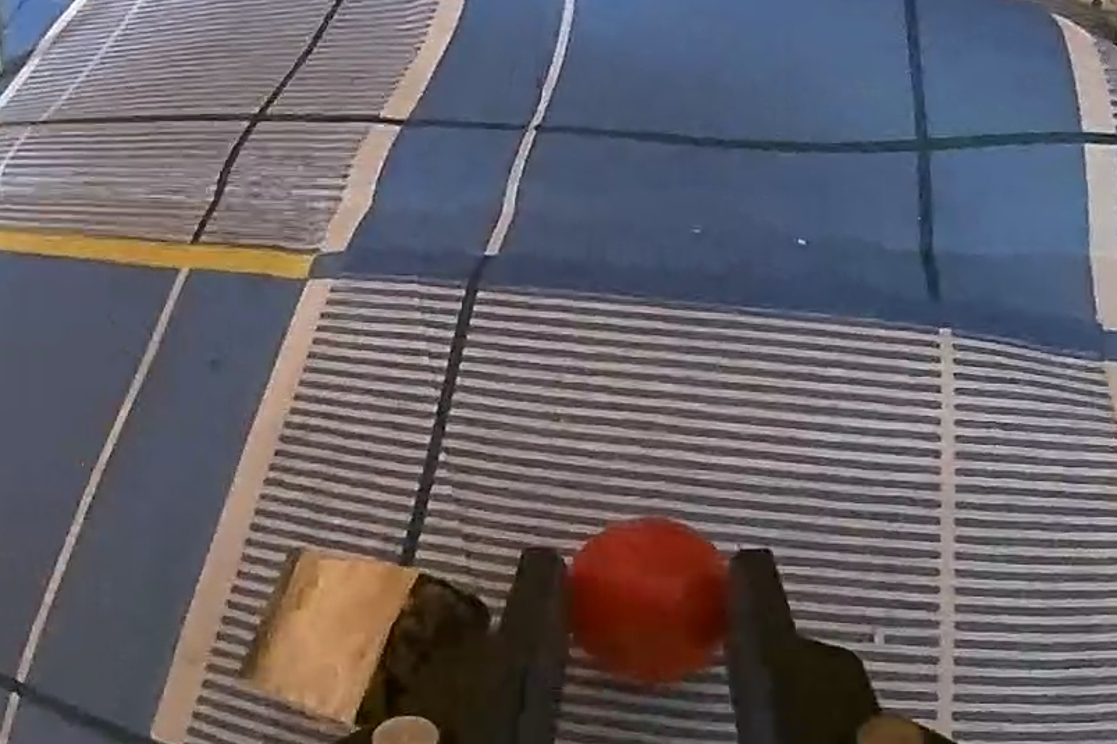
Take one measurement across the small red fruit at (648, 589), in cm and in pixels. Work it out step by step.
Physical span ≈ 2.5 cm
Edges: (644, 517), (654, 682)
Apparent span = √((654 - 644)² + (682 - 517)²) = 165 px
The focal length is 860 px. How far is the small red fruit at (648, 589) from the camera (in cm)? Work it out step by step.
Distance = focal length · physical span / apparent span = 860 · 2.5 / 165 = 13.0 cm
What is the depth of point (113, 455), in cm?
15.5
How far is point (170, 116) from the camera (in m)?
0.213
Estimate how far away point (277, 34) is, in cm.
23.0
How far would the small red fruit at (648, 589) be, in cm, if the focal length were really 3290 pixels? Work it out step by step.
Distance = focal length · physical span / apparent span = 3290 · 2.5 / 165 = 49.8 cm
